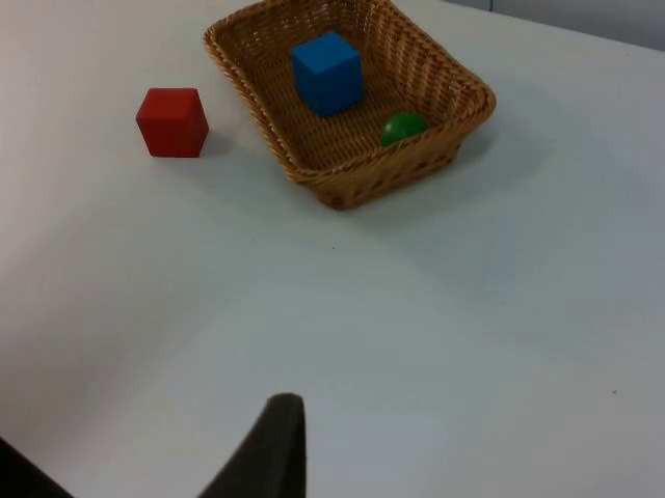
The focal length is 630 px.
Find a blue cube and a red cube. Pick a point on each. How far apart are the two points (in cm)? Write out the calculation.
Blue cube: at (326, 62), depth: about 58.8 cm
Red cube: at (171, 121), depth: about 59.2 cm
Offset across the image: about 15.4 cm
Depth offset = 59.2 - 58.8 = 0.4 cm
Distance = sqrt(offset across the image^2 + depth offset^2) = sqrt(15.4^2 + 0.4^2) = 15.4 cm
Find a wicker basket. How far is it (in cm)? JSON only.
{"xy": [442, 87], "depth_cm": 58.2}
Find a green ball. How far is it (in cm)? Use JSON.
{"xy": [405, 125], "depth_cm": 54.6}
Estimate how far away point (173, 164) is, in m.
0.622
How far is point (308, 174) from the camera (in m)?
0.497
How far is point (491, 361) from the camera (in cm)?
44.4
